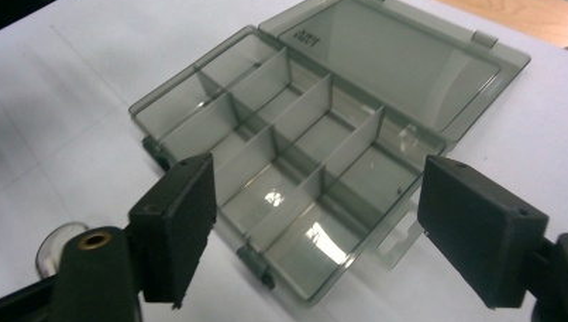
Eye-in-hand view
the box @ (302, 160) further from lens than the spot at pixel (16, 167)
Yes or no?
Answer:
no
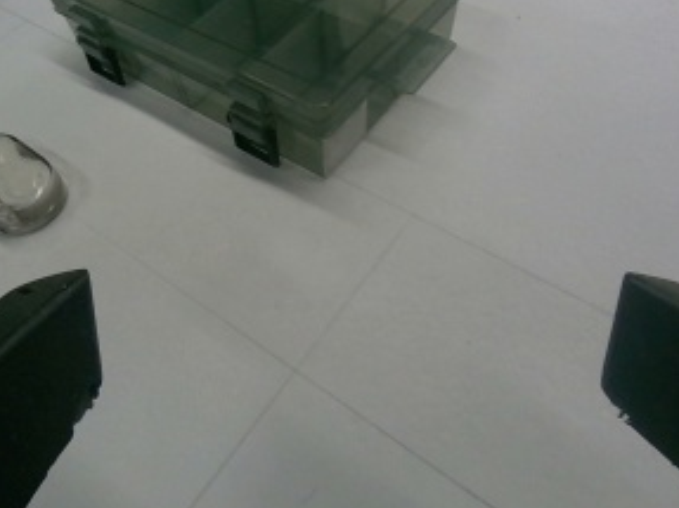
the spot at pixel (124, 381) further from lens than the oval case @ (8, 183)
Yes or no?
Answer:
no
